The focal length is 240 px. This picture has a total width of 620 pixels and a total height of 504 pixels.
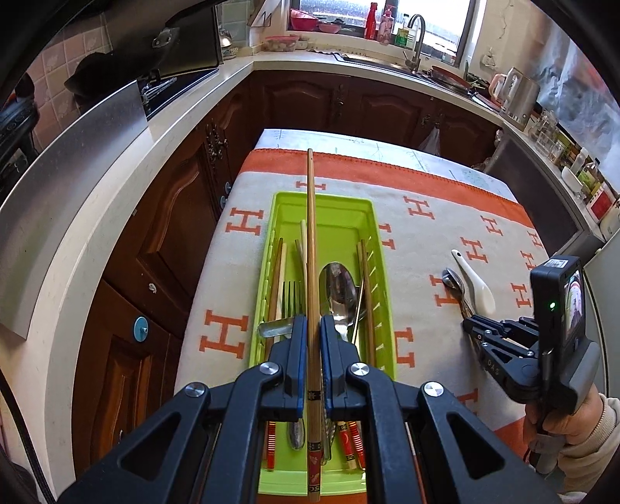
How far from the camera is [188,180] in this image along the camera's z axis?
1.358 feet

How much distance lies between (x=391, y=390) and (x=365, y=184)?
354 mm

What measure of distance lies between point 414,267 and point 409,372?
13.5cm

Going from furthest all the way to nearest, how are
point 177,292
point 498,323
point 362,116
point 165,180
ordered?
point 362,116 > point 177,292 > point 165,180 > point 498,323

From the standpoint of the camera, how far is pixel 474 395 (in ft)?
0.647

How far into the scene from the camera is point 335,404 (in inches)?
2.64

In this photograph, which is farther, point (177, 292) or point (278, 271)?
point (177, 292)

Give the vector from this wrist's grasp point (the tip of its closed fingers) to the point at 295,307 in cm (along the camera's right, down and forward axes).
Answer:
(-1.4, 1.1, 11.0)

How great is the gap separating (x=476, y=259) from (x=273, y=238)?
307mm

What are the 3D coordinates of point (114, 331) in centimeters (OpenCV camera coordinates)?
(-24.0, 8.5, 21.2)

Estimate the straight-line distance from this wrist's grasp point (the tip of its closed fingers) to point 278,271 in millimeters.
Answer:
138

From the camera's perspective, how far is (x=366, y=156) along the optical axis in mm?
430

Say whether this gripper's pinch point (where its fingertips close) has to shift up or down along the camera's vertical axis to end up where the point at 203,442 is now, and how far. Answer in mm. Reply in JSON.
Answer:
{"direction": "down", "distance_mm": 22}

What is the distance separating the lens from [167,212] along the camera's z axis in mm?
349

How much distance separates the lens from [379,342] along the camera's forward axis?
0.672ft

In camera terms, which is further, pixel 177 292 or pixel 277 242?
pixel 177 292

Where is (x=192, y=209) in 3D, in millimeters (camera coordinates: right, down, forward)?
(-242, -111, 449)

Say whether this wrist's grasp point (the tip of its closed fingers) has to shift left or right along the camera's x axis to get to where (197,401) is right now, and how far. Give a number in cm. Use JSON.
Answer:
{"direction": "left", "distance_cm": 3.6}

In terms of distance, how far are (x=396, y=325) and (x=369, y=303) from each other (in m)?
0.044

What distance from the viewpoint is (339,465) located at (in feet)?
0.520

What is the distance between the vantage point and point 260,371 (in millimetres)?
79

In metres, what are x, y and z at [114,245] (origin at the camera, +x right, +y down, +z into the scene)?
(-0.211, -0.019, 0.195)

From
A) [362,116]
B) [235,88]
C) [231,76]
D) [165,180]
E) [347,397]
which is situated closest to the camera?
[347,397]

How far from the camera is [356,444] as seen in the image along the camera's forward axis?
0.164 m

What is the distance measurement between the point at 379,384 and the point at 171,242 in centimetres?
41.1

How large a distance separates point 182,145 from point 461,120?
104.7 centimetres

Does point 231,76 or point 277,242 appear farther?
point 231,76
